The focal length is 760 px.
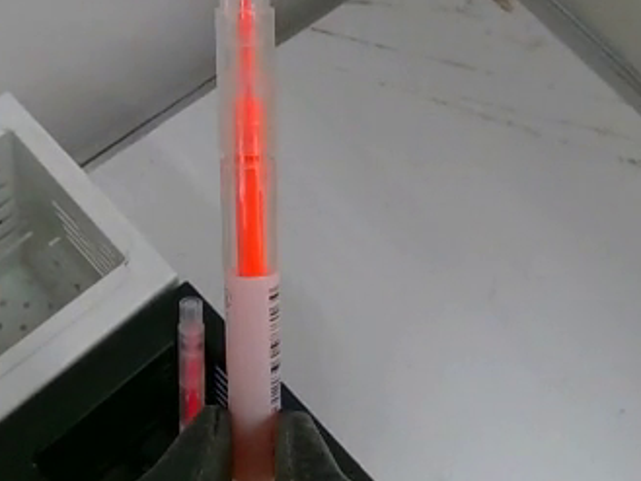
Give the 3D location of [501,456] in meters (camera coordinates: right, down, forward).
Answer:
(0.099, 0.117, 0.407)

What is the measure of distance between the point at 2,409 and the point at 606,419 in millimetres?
321

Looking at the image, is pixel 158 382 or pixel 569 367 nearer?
pixel 158 382

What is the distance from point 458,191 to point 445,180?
0.011 m

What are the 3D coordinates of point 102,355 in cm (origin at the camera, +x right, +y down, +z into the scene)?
(-8.0, 4.2, 27.5)

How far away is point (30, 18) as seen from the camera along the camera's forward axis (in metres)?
0.385

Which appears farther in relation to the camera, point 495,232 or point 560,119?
point 560,119

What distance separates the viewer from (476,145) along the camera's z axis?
1.607 feet

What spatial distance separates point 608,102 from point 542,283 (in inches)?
5.60

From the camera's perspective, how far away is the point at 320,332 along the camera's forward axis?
42.4 centimetres

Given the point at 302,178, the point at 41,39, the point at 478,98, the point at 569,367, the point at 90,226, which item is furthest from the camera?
the point at 478,98

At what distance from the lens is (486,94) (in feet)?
1.663

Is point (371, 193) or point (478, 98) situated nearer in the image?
point (371, 193)

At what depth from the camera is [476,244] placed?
46.0 cm

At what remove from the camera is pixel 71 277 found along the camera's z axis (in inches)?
15.52

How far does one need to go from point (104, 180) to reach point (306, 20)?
0.605 feet

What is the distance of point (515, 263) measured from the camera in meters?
0.458

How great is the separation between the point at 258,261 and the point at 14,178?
23.6 cm

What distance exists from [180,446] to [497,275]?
0.361 meters

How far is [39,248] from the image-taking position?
0.392 meters

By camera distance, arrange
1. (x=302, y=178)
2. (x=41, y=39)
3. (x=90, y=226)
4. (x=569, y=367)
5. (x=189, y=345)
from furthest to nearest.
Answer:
(x=302, y=178), (x=569, y=367), (x=41, y=39), (x=90, y=226), (x=189, y=345)

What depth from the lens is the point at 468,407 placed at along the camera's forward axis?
1.365ft

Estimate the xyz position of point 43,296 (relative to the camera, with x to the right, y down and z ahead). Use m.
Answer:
(-0.145, 0.029, 0.392)
